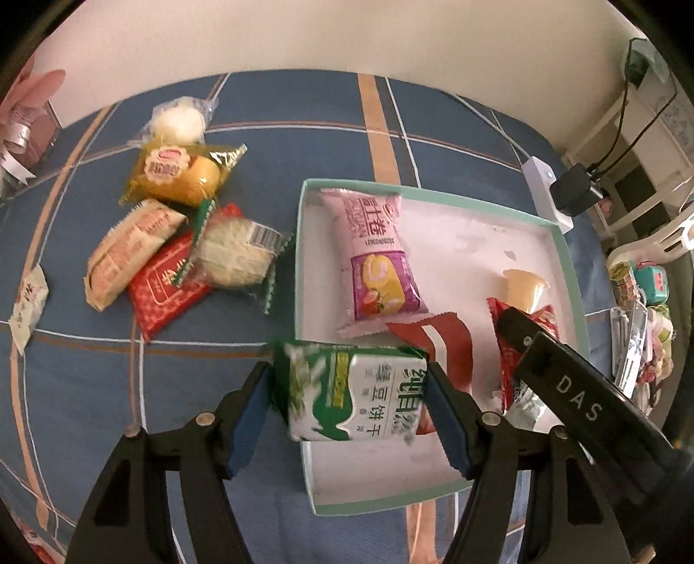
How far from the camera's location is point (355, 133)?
0.814 ft

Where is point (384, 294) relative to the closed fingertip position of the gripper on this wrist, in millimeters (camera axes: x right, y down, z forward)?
(24, -36, 34)

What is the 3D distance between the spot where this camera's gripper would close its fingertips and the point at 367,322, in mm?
45

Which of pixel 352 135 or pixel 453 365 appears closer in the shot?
pixel 453 365

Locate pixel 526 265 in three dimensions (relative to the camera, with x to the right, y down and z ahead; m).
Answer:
(0.194, -0.034, 0.238)

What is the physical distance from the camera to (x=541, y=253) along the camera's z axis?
25.0 centimetres

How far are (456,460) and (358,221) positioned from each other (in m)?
0.15

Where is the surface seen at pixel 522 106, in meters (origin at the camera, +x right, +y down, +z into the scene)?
(0.337, -0.365, 0.325)

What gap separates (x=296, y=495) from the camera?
146mm

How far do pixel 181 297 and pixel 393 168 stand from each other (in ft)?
0.73

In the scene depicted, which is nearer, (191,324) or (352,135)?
(191,324)

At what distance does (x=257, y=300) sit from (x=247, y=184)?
10.8 centimetres

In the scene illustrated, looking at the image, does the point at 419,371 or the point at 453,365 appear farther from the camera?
the point at 453,365

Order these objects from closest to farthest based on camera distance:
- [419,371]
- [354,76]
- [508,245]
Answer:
[419,371] < [508,245] < [354,76]

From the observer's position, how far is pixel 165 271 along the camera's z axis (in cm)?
16.4

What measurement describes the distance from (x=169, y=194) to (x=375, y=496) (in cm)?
27.4

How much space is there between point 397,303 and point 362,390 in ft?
0.27

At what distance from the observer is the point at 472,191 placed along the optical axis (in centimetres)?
25.5

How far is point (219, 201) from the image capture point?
19.8 cm

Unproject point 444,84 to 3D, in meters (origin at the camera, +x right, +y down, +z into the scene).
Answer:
(0.163, -0.351, 0.313)

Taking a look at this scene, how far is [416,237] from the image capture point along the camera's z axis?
0.22 meters

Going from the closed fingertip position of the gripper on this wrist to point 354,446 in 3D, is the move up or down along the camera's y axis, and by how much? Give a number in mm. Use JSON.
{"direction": "down", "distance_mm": 68}

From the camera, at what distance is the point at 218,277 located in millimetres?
154

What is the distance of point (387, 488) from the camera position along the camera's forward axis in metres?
0.16

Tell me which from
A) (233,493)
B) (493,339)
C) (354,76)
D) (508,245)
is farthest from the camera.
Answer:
(354,76)

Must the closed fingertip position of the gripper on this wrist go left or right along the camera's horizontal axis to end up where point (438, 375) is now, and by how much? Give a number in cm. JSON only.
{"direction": "right", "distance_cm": 3.6}

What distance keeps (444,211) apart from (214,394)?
0.24 meters
